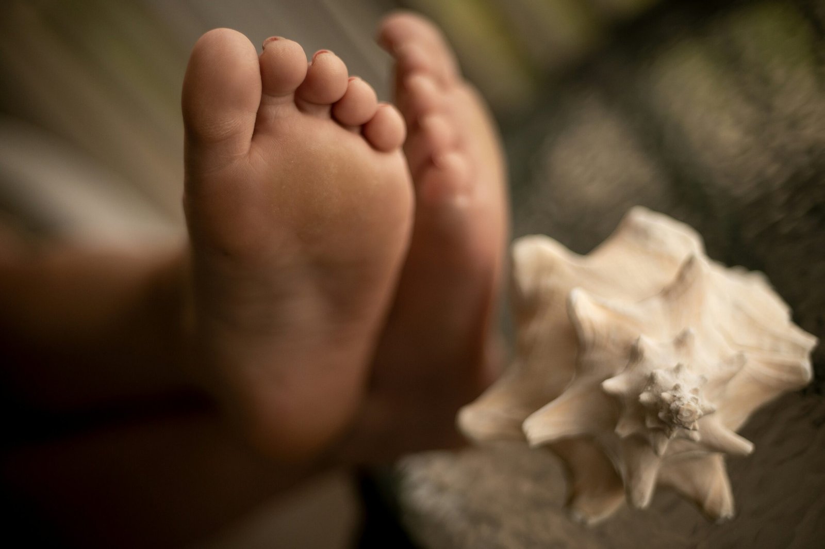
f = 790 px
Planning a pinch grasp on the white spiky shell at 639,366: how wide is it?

5in

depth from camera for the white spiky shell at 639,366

11in

